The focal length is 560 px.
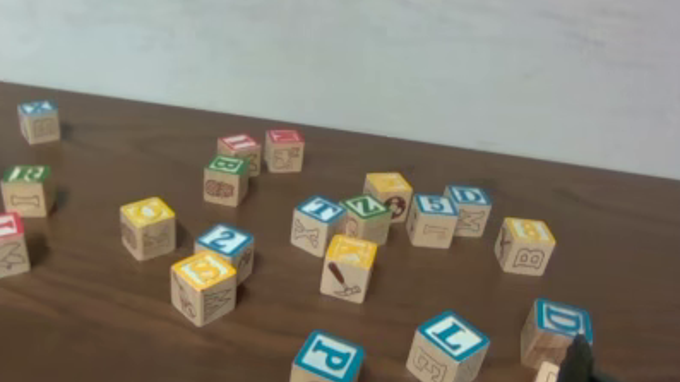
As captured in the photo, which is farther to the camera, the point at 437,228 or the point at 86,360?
the point at 437,228

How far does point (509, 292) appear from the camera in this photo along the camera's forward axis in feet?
1.353

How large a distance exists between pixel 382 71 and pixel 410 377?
1.177 feet

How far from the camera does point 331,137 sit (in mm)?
607

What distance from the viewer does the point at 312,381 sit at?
0.911ft

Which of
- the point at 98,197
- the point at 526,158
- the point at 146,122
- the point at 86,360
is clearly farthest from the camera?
the point at 526,158

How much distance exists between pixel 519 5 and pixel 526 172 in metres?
0.162

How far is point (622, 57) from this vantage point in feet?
1.895

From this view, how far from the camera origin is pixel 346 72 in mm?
598

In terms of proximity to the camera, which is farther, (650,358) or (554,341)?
(650,358)

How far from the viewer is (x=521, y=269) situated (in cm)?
43.2

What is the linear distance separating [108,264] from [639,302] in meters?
0.383

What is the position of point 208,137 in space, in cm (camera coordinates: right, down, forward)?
(-13.7, -5.5, 56.5)

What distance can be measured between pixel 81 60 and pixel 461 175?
1.426ft

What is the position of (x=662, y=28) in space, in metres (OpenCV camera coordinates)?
(0.297, -0.150, 0.563)

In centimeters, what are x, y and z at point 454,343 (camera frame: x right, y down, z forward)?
(6.2, 8.4, 31.0)

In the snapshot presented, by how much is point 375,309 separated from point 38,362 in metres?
0.210

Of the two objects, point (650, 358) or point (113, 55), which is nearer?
point (650, 358)

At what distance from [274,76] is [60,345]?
38.3cm

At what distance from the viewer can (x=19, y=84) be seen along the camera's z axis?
0.623 metres

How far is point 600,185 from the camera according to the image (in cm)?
59.4

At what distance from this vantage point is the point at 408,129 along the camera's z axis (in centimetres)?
62.4

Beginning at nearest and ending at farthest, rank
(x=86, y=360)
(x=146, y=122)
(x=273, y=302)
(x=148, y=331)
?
(x=86, y=360)
(x=148, y=331)
(x=273, y=302)
(x=146, y=122)
